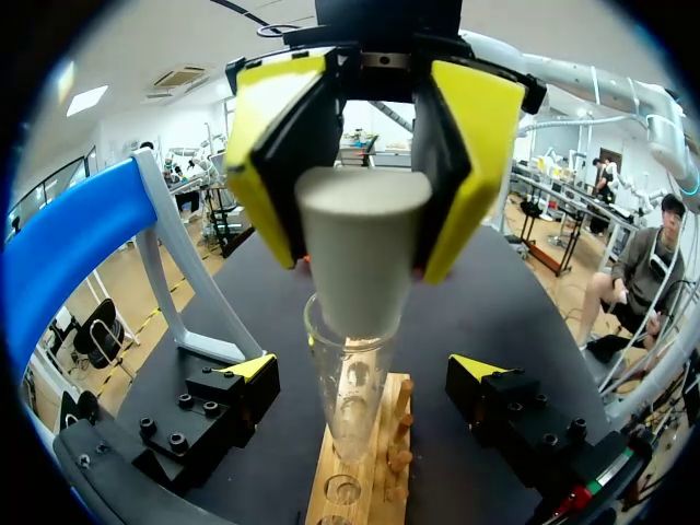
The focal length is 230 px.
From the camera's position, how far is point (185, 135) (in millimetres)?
3292

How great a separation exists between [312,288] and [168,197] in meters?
0.28

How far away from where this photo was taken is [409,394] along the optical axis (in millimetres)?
175

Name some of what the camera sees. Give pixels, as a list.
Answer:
- test tube (348, 382)

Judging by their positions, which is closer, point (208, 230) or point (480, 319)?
point (480, 319)

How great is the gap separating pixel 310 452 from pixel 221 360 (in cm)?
17.0

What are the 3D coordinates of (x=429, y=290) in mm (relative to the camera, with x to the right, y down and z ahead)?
(115, 28, 381)

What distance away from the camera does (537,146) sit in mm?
3650

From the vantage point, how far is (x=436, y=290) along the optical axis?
0.38 meters

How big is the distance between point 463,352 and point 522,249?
221.2 centimetres

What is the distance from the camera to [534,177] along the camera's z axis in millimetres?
3129

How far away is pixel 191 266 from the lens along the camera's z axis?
0.573 feet

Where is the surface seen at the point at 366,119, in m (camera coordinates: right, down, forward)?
(0.118, -3.264, 4.139)

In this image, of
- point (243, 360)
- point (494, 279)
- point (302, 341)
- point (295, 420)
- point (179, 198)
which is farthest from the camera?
point (179, 198)

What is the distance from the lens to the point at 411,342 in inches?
11.57

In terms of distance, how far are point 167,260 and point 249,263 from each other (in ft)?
8.30

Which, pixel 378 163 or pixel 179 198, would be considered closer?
pixel 378 163

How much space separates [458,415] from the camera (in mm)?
204
